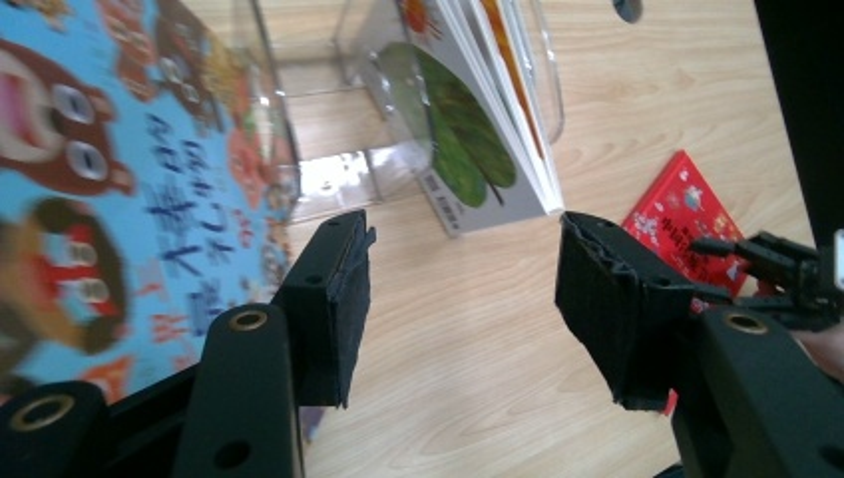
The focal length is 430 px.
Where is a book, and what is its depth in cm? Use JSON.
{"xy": [488, 176], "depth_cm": 29.5}
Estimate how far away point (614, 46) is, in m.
0.494
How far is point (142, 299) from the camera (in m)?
0.142
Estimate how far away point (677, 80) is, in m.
0.531
